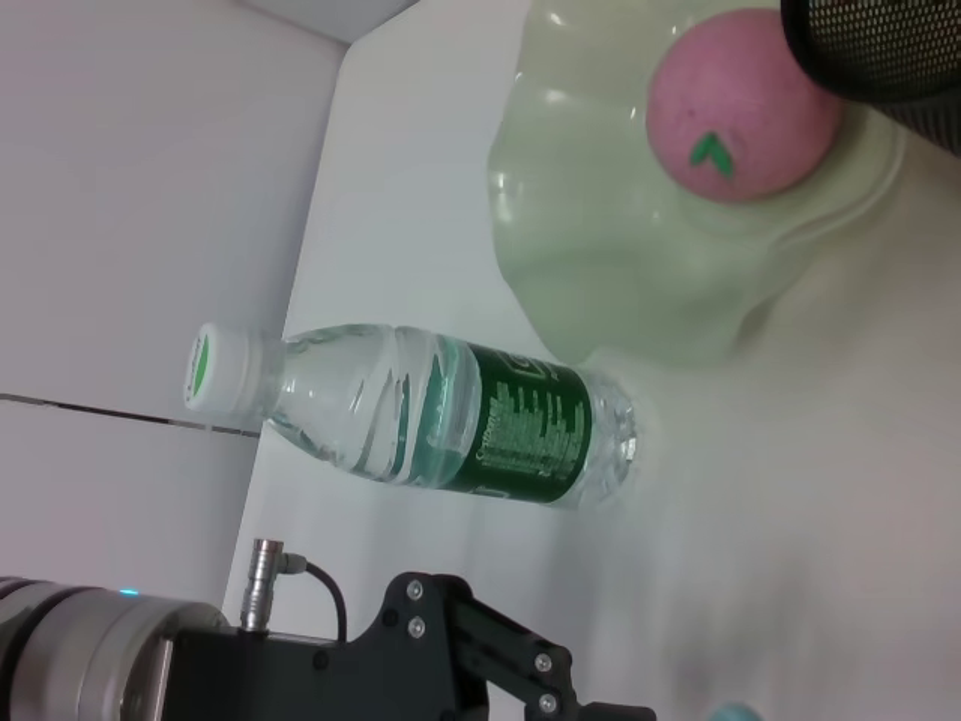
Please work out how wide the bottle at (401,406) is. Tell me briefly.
Something like 0.058 m.
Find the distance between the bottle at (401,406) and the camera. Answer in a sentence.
That's 0.324 m.
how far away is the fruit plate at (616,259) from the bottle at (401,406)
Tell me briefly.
About 0.119 m, straight-line.
